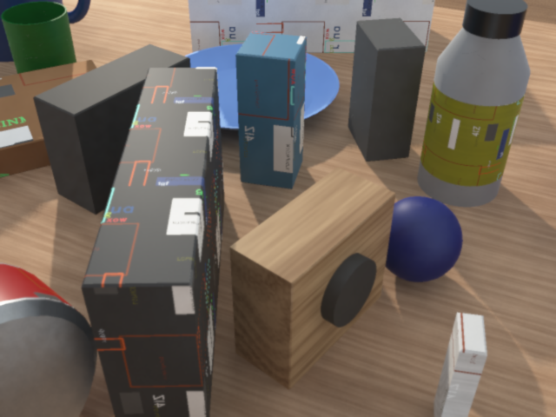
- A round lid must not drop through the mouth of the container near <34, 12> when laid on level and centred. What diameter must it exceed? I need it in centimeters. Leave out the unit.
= 4
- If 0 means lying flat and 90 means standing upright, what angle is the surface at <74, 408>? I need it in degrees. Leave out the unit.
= 90
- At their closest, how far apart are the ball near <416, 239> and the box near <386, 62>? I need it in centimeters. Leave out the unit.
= 8
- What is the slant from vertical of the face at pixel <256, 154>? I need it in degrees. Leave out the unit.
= 0
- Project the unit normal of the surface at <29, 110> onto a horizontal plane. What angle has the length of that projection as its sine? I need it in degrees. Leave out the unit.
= 0
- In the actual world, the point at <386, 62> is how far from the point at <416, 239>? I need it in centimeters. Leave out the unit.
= 12
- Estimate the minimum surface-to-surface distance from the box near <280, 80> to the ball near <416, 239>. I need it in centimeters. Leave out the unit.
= 7
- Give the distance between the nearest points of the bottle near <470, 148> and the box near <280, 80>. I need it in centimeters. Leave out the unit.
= 7
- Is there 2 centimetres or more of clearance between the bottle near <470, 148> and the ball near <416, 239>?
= yes
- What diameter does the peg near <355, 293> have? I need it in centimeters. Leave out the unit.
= 3
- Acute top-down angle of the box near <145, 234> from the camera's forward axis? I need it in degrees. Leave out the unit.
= 2
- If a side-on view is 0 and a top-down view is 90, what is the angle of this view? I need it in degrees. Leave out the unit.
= 38
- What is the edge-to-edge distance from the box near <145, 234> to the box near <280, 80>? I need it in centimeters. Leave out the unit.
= 2
